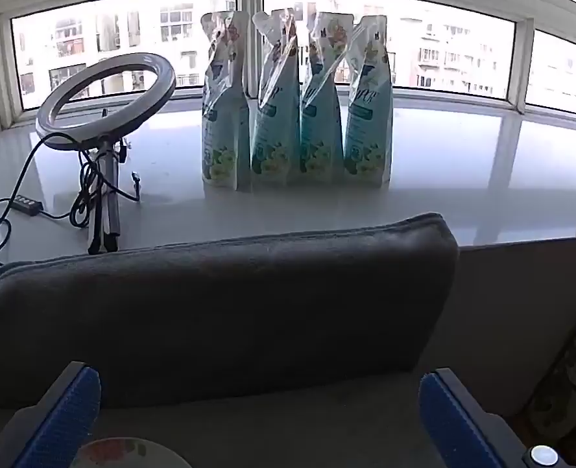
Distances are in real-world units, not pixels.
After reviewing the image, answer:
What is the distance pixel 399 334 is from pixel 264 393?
0.164m

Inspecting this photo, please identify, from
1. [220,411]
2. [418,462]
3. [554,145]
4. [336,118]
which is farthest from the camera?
[554,145]

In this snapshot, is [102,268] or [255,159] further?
[255,159]

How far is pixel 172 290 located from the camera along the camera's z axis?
1.105ft

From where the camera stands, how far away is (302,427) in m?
0.413

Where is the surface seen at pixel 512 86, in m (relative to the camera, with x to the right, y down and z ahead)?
(0.751, -0.496, 1.116)

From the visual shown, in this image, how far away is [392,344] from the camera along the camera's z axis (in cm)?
40.9

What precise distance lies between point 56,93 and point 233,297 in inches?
21.25

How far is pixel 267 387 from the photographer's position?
1.377ft

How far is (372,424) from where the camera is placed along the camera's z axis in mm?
415

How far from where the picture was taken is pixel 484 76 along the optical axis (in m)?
1.106

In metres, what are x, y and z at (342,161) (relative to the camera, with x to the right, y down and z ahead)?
(0.071, -0.094, 0.508)

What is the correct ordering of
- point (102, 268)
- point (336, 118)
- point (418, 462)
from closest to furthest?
1. point (102, 268)
2. point (418, 462)
3. point (336, 118)

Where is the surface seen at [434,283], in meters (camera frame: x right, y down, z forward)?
(0.144, 0.047, 0.372)

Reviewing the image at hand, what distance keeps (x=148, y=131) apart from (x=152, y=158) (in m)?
0.166

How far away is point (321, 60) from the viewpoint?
0.437 m

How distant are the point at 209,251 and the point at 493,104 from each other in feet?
3.734

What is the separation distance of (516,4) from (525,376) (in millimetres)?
1070

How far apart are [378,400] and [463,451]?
15.65 inches

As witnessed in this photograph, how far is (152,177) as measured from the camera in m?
0.526

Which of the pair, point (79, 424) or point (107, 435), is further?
point (107, 435)

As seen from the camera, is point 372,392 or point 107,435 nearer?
point 107,435

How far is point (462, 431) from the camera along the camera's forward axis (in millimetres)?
83
